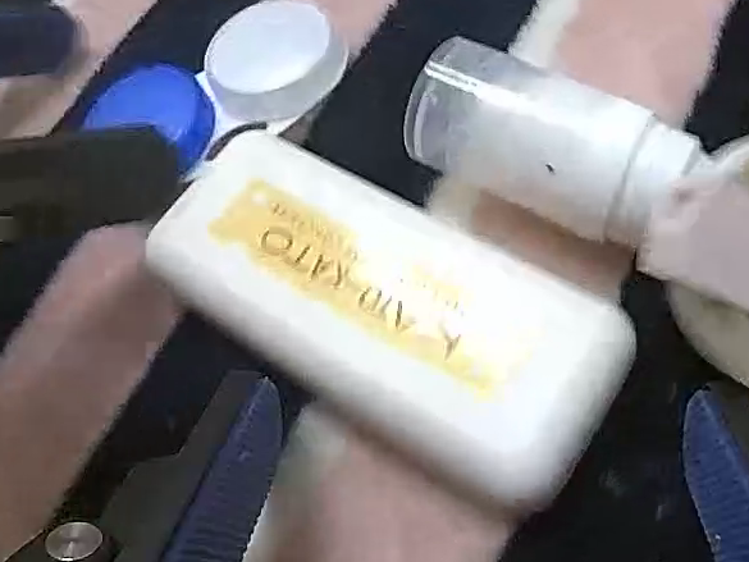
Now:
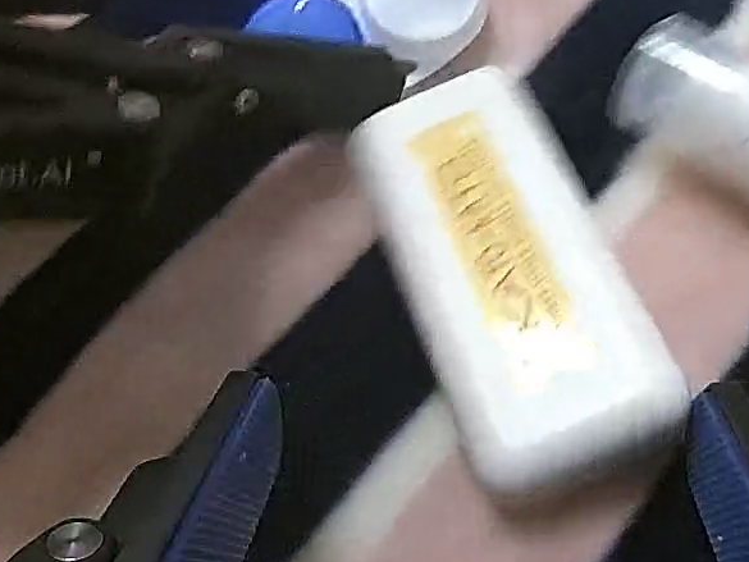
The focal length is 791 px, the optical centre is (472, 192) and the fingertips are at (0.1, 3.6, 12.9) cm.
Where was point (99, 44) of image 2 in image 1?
out of view
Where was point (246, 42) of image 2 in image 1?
out of view
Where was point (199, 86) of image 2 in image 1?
out of view
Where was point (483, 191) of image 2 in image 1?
[321, 244]
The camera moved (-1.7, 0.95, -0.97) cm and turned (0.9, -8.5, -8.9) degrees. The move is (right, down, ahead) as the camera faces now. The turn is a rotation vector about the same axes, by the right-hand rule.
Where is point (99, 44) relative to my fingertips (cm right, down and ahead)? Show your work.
In image 1: out of view, so can't triangulate
Estimated depth ≈ 12.2 cm
Right of the camera ≈ -6.3 cm
Down from the camera ≈ -2.5 cm
Offset = (right, down, depth) - fingertips = (-6.3, -2.5, 12.2) - (0.1, 3.6, 12.9) = (-6.4, -6.1, -0.7) cm
Is that point where the fingertips would close? no
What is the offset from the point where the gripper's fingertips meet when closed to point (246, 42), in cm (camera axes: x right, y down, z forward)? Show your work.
In image 1: out of view, so can't triangulate
Estimated depth ≈ 14.5 cm
Right of the camera ≈ -4.3 cm
Down from the camera ≈ -2.9 cm
Offset = (right, down, depth) - fingertips = (-4.3, -2.9, 14.5) - (0.1, 3.6, 12.9) = (-4.4, -6.5, 1.6) cm
Is that point where the fingertips would close? no
